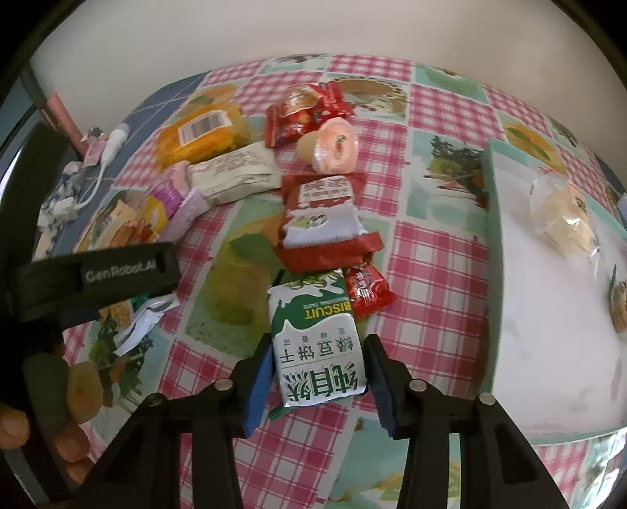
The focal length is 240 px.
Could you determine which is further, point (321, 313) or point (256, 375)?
point (321, 313)

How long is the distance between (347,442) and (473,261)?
0.137m

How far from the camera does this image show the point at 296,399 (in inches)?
3.86

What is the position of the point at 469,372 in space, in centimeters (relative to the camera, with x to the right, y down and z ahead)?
(8.9, 5.7, 11.3)

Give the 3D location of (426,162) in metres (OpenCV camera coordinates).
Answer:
(0.093, -0.097, 0.175)

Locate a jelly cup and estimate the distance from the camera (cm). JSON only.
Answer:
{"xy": [333, 147], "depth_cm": 15.4}

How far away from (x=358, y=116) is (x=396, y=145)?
58 millimetres

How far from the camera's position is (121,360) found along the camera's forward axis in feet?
0.445

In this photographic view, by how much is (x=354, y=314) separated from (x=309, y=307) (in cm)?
2.4

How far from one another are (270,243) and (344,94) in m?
0.218

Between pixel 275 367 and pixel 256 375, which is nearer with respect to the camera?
pixel 256 375

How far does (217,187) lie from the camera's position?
0.165 m

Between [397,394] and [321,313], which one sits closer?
[397,394]

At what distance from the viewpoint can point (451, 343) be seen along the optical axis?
12.2 centimetres

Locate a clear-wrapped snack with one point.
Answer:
[564,219]

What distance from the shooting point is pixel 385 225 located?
6.13 inches

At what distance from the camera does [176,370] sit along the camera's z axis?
13.1 centimetres

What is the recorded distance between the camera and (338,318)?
111mm

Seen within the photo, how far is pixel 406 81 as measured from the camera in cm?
23.2
